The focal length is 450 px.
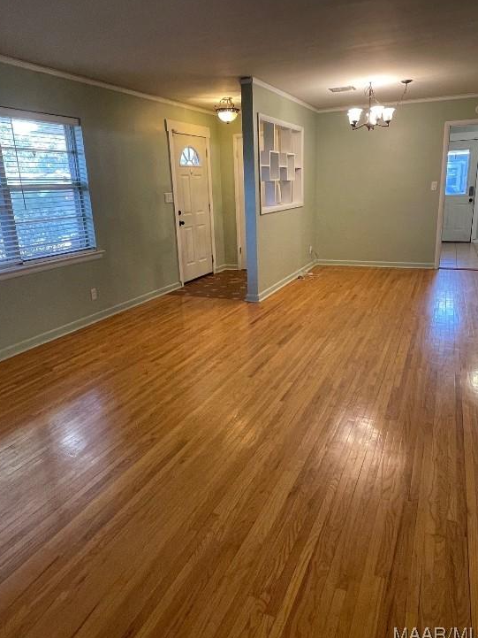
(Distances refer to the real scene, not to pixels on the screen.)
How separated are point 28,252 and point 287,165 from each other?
378cm

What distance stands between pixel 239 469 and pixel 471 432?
1.38 metres

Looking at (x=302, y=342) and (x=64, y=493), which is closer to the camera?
(x=64, y=493)

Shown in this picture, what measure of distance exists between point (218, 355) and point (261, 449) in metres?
1.50

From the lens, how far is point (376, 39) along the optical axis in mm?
3497

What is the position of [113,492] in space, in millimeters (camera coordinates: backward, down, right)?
(-2202, 842, -610)

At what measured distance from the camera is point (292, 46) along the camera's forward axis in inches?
142

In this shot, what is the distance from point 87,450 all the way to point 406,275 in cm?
562

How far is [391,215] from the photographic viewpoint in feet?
23.8

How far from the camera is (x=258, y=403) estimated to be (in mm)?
3048

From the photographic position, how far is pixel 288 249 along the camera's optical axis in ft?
21.3

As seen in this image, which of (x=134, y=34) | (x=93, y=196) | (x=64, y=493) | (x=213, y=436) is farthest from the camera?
(x=93, y=196)

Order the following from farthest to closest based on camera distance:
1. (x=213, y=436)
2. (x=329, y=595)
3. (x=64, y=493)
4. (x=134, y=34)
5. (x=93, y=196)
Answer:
1. (x=93, y=196)
2. (x=134, y=34)
3. (x=213, y=436)
4. (x=64, y=493)
5. (x=329, y=595)

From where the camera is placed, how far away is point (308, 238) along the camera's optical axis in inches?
294

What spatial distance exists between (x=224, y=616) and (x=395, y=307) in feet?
13.9

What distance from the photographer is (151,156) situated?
5687 millimetres

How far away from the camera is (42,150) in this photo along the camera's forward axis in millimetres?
4257

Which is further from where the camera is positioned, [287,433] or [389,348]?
[389,348]

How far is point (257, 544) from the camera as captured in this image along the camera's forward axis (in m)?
1.86

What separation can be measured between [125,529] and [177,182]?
5149 mm

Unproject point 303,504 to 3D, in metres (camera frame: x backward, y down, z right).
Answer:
(-2.08, 0.85, 0.30)

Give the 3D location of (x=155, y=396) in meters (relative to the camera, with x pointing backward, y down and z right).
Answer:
(-3.22, 0.55, -0.60)
